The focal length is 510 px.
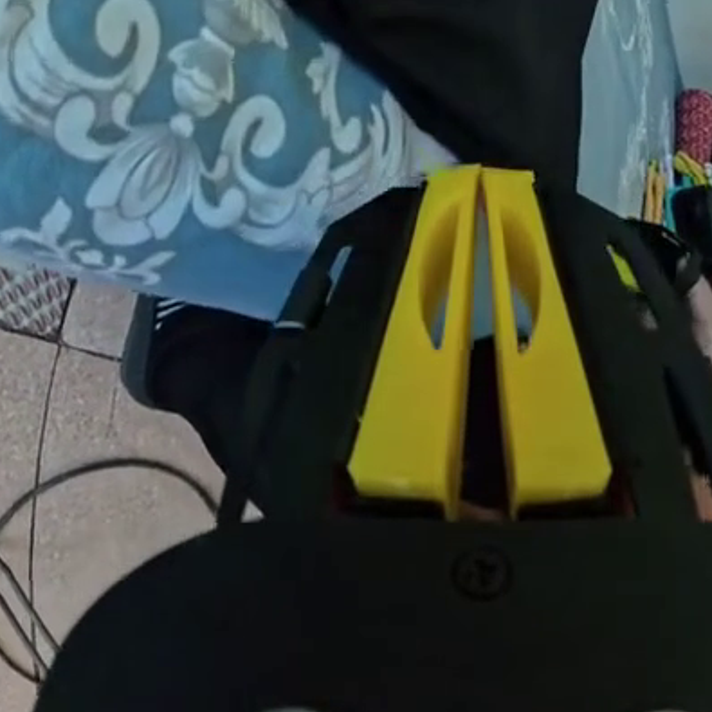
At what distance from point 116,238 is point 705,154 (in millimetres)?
1437

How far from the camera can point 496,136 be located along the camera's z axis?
0.20 meters

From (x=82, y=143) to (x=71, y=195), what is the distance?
15 mm

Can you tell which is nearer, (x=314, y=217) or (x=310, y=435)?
(x=310, y=435)

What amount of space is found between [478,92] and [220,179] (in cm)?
12.0

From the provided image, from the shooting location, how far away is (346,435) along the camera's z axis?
76 mm

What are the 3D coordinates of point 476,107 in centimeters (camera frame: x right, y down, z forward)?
(4.9, -10.3, 19.1)

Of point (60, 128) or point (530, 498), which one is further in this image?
point (60, 128)

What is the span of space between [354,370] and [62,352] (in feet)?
2.16

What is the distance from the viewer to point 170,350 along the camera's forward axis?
0.57 m

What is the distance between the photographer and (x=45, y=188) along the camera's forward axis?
0.369ft

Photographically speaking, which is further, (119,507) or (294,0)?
(119,507)

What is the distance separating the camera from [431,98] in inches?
7.09

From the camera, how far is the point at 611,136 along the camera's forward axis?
0.54 metres

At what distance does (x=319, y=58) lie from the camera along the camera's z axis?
148 mm

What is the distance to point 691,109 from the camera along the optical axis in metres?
1.06

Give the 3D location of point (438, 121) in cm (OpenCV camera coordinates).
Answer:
(3.3, -9.8, 19.7)

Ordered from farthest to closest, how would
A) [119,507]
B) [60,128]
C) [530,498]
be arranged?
1. [119,507]
2. [60,128]
3. [530,498]

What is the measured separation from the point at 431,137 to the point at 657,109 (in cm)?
92.2

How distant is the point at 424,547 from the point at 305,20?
0.499ft

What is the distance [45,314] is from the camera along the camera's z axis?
59.1 cm

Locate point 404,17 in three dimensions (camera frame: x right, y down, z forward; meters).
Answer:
(0.012, -0.113, 0.145)

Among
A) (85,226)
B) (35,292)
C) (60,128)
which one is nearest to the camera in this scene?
(60,128)
